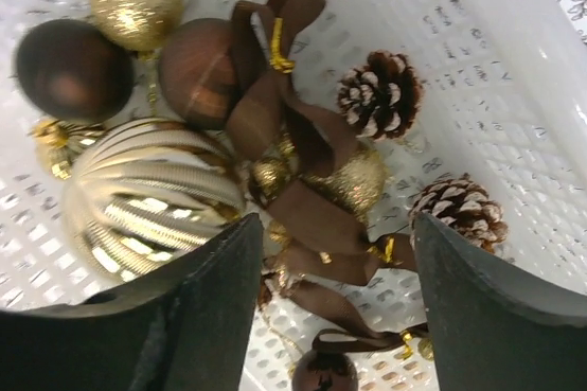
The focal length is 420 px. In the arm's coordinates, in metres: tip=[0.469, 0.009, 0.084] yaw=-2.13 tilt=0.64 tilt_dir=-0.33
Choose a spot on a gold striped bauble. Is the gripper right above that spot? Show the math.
Gold striped bauble: at (146, 199)
Going straight down, the gripper lands at: (348, 200)
Offset right in the image ≈ -0.072 m
Offset up in the image ≈ 0.008 m
Image right, in the arm's axes = (cos(yaw), sin(yaw)) = (cos(-2.13), sin(-2.13)) = (-0.531, -0.848)
Image up, in the arm's axes = (-sin(yaw), cos(yaw)) = (0.848, -0.531)
Move = offset right × image right + offset up × image up = -0.072 × (-0.531, -0.848) + 0.008 × (0.848, -0.531) = (0.045, 0.057) m
New position = tip + move = (0.469, 0.009) + (0.045, 0.057) = (0.514, 0.066) m
Distance to move = √(0.045² + 0.057²) = 0.073 m
Lined up (within 0.02 m)? 0.073 ≥ 0.02, so no
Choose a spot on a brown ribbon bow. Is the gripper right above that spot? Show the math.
Brown ribbon bow: at (305, 215)
Going straight down, the gripper lands at: (348, 200)
Offset right in the image ≈ -0.018 m
Offset up in the image ≈ -0.005 m
Image right, in the arm's axes = (cos(yaw), sin(yaw)) = (cos(-2.13), sin(-2.13)) = (-0.531, -0.848)
Image up, in the arm's axes = (-sin(yaw), cos(yaw)) = (0.848, -0.531)
Move = offset right × image right + offset up × image up = -0.018 × (-0.531, -0.848) + (-0.005) × (0.848, -0.531) = (0.005, 0.018) m
New position = tip + move = (0.469, 0.009) + (0.005, 0.018) = (0.474, 0.027) m
Distance to move = √(0.005² + 0.018²) = 0.019 m
Lined up (within 0.02 m)? 0.019 < 0.02, so yes
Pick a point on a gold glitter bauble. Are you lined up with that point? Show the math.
Gold glitter bauble: at (134, 3)
Going straight down, the gripper lands at: (348, 200)
Offset right in the image ≈ -0.090 m
Offset up in the image ≈ 0.082 m
Image right, in the arm's axes = (cos(yaw), sin(yaw)) = (cos(-2.13), sin(-2.13)) = (-0.531, -0.848)
Image up, in the arm's axes = (-sin(yaw), cos(yaw)) = (0.848, -0.531)
Move = offset right × image right + offset up × image up = -0.090 × (-0.531, -0.848) + 0.082 × (0.848, -0.531) = (0.117, 0.033) m
New position = tip + move = (0.469, 0.009) + (0.117, 0.033) = (0.586, 0.042) m
Distance to move = √(0.117² + 0.033²) = 0.122 m
Lined up (within 0.02 m)? 0.122 ≥ 0.02, so no
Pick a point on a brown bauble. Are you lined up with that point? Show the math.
Brown bauble: at (67, 72)
Going straight down, the gripper lands at: (348, 200)
Offset right in the image ≈ -0.118 m
Offset up in the image ≈ 0.055 m
Image right, in the arm's axes = (cos(yaw), sin(yaw)) = (cos(-2.13), sin(-2.13)) = (-0.531, -0.848)
Image up, in the arm's axes = (-sin(yaw), cos(yaw)) = (0.848, -0.531)
Move = offset right × image right + offset up × image up = -0.118 × (-0.531, -0.848) + 0.055 × (0.848, -0.531) = (0.109, 0.071) m
New position = tip + move = (0.469, 0.009) + (0.109, 0.071) = (0.578, 0.080) m
Distance to move = √(0.109² + 0.071²) = 0.130 m
Lined up (within 0.02 m)? 0.130 ≥ 0.02, so no
